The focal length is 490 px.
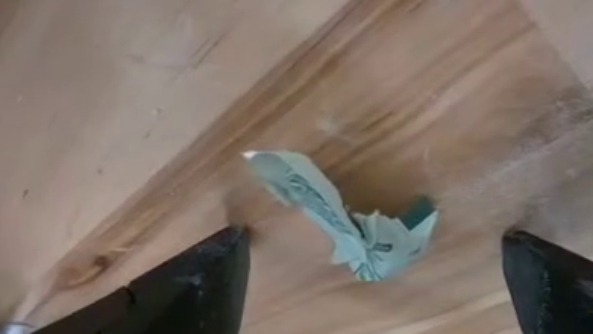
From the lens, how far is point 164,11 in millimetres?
72

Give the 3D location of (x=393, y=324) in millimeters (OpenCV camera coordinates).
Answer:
(26, 43, 131)

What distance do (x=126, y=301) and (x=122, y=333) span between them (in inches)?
0.40

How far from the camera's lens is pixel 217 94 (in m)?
0.082

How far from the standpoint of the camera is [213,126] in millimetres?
88

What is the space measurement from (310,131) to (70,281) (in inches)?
3.25

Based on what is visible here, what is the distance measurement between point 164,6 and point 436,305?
9.3cm

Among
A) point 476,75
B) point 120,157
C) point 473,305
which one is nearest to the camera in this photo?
point 476,75

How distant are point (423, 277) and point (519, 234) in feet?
0.084

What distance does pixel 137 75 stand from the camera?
0.266 ft

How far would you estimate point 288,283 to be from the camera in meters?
0.123

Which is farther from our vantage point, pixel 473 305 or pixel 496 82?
pixel 473 305

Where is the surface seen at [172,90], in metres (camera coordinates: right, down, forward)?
(-0.020, -0.012, 0.082)

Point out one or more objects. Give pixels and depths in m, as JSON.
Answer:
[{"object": "crumpled green-and-white Stevia packet", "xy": [346, 216], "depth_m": 0.098}]

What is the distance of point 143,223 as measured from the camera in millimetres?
110

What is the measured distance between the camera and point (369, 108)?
0.080 metres

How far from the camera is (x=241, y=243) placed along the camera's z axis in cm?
10.6

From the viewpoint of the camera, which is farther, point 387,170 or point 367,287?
point 367,287
